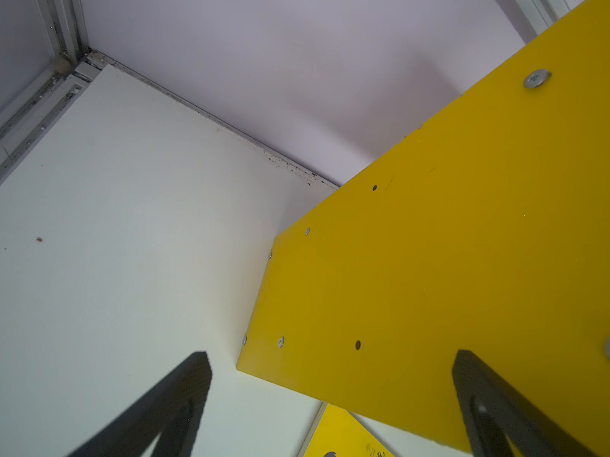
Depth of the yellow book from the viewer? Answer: 0.405m
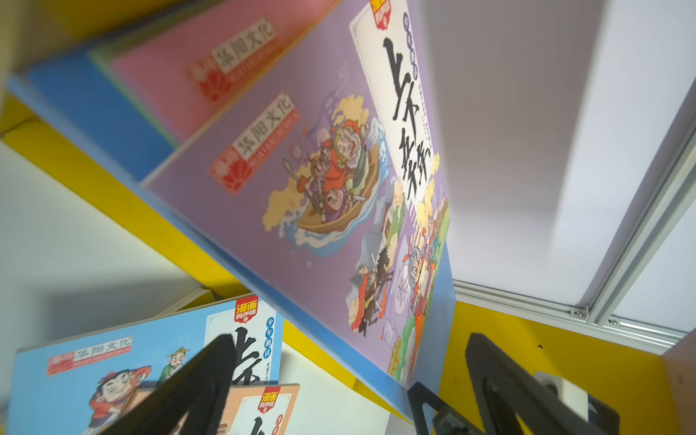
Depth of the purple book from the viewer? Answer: 0.100m
